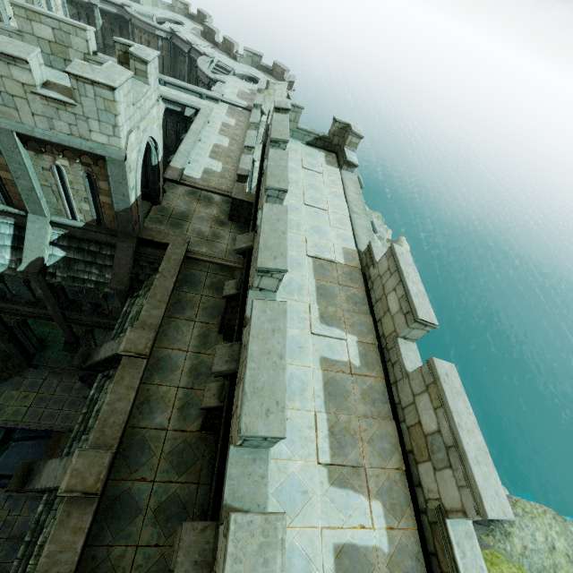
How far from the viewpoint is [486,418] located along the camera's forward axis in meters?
48.7

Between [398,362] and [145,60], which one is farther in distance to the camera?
[145,60]

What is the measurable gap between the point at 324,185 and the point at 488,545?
11.1 meters

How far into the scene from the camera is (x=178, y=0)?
1470 inches

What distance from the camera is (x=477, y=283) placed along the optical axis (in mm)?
66688

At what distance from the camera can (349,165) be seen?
40.8 feet

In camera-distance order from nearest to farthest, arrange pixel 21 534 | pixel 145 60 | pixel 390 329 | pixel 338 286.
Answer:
pixel 390 329 < pixel 338 286 < pixel 145 60 < pixel 21 534

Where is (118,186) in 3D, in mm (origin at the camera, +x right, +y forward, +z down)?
(-5937, 10133, -3531)

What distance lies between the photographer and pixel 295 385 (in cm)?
571

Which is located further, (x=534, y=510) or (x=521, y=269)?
(x=521, y=269)

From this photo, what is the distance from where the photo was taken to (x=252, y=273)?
645 centimetres

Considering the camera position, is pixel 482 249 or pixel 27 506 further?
pixel 482 249

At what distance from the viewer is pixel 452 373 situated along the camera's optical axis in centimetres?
540

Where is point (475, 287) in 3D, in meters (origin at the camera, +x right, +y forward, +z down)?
(41.43, 62.69, 0.29)

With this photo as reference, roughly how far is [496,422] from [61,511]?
61.2 metres

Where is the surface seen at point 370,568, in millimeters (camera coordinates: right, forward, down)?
(1253, 4289, 4215)

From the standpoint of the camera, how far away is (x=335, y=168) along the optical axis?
12.5m

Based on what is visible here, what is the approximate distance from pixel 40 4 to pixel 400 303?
33.9 meters

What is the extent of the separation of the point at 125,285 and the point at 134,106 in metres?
6.64

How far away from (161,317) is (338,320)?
647cm

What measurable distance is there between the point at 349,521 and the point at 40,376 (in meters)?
20.4

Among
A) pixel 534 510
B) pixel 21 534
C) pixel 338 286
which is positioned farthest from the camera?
pixel 21 534

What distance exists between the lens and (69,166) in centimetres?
983
